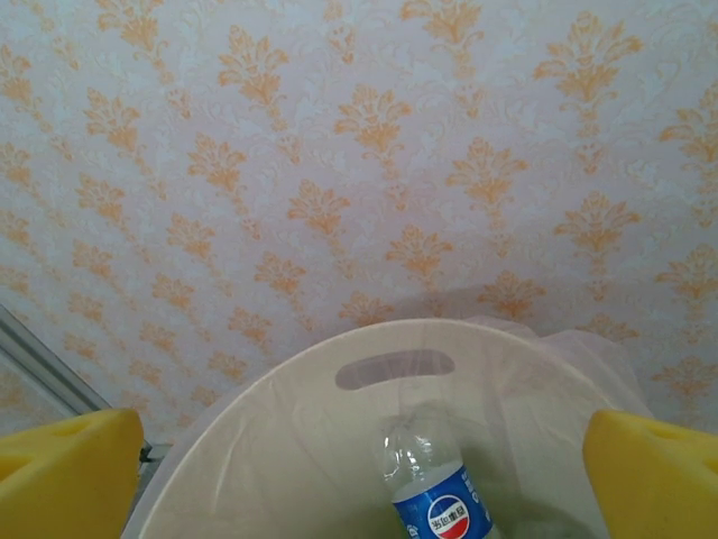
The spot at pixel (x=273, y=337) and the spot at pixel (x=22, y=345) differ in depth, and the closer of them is the spot at pixel (x=273, y=337).
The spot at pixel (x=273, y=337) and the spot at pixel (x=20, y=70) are 333 millimeters apart.
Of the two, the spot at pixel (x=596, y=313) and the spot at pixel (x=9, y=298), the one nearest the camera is the spot at pixel (x=596, y=313).
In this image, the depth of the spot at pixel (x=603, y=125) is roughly 290 millimeters.
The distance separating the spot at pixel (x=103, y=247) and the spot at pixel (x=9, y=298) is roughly 214 millimeters.
